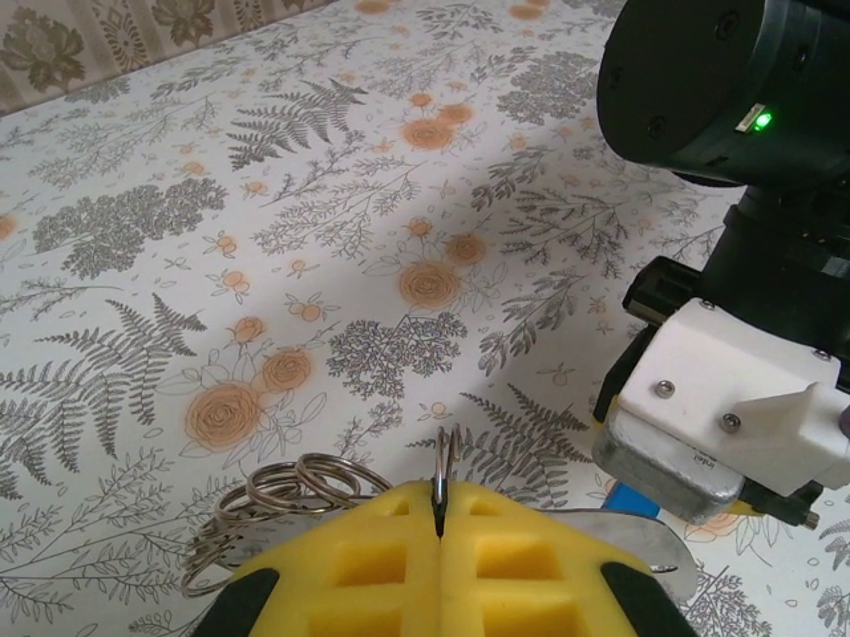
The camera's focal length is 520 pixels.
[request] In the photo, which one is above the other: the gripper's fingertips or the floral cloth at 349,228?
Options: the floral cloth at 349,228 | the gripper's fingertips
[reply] the floral cloth at 349,228
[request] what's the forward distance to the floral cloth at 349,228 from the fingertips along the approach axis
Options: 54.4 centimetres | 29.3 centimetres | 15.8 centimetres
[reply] 29.3 centimetres
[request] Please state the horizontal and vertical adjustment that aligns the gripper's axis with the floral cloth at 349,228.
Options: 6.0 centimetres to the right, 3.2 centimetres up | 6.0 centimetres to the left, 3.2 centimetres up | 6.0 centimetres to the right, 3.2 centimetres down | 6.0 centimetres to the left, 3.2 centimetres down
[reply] 6.0 centimetres to the left, 3.2 centimetres down
